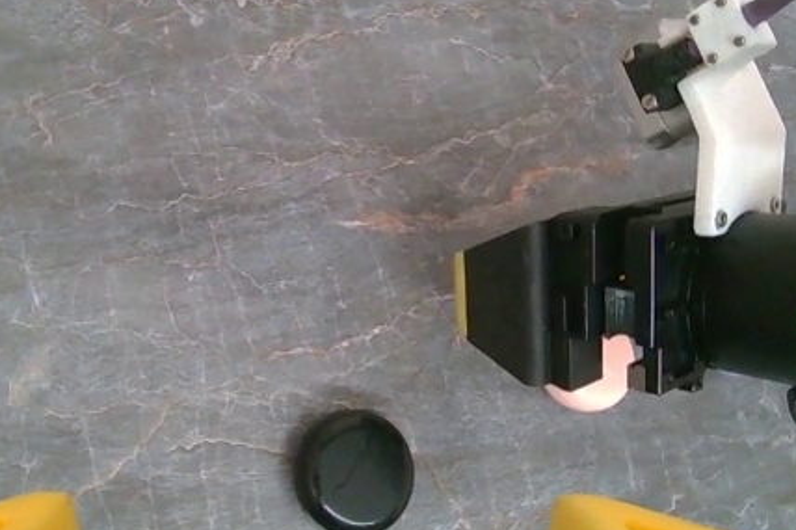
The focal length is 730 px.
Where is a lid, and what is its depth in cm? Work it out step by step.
Pixel: (356, 475)
Opposite edges: (296, 473), (413, 473)
Span in pixels = 413 - 296 = 117 px
Actual span ≈ 4.8 cm
Distance = focal length * actual span / span in pixels = 730 * 4.8 / 117 = 29.9 cm
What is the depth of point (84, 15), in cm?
31.2
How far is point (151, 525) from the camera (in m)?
0.27
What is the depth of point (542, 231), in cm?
24.8
